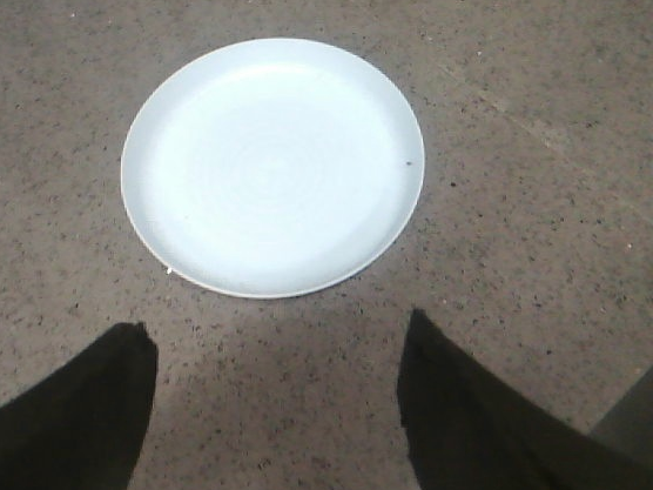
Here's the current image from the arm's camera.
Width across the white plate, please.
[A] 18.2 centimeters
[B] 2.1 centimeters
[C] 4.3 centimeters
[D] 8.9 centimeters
A
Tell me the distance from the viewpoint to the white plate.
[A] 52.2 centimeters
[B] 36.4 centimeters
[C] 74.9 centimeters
B
